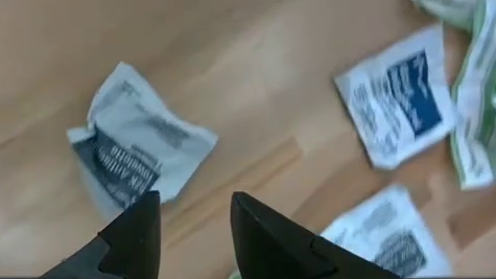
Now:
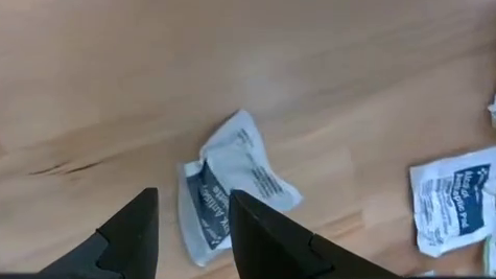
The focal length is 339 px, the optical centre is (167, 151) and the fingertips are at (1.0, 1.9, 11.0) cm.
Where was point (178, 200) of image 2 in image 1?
[79, 172]
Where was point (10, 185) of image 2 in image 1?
out of view
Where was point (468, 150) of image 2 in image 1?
[393, 43]
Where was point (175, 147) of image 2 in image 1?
[61, 118]
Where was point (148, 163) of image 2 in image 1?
[40, 141]
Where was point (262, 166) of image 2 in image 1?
[158, 114]
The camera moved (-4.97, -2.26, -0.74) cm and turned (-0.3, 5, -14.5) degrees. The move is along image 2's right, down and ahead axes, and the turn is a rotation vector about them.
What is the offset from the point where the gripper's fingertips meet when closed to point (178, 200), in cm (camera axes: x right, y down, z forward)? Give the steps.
Match in image 1: (79, 172)
Lens distortion: small
Corrected for the turn = (79, 172) rotated by (0.3, -5, 14.5) degrees = (45, 144)
Parallax in x = 45 - 178 = -133 px
Pixels from centre = 45 - 167 = -122 px
Depth = (focal length * move right - pixels from centre * move ahead) / parallax = (339 * (-4.97) - (-122) * (-0.74)) / (-133) = (-1684.83 - 90.28) / (-133) = -1775.11 / (-133) = 13.3 cm
Right of the camera = (x - centre x) * depth / focal length = (178 - 167) * 13.3 / 339 = 0.4 cm
Down from the camera = (y - centre y) * depth / focal length = (200 - 151) * 13.3 / 339 = 1.9 cm
Offset = (right, down, depth) - fingertips = (0.4, 1.9, 13.3) - (1.0, 1.9, 11.0) = (-0.6, 0.0, 2.3) cm
Between the fingers? no
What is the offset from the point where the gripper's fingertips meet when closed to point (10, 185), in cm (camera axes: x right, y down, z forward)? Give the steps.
Match in image 1: out of view, so can't triangulate
Estimated depth ~ 12.4 cm
Right of the camera = (x - centre x) * depth / focal length = (10 - 167) * 12.4 / 339 = -5.7 cm
Down from the camera = (y - centre y) * depth / focal length = (185 - 151) * 12.4 / 339 = 1.2 cm
Offset = (right, down, depth) - fingertips = (-5.7, 1.2, 12.4) - (1.0, 1.9, 11.0) = (-6.7, -0.7, 1.4) cm
Between the fingers? no
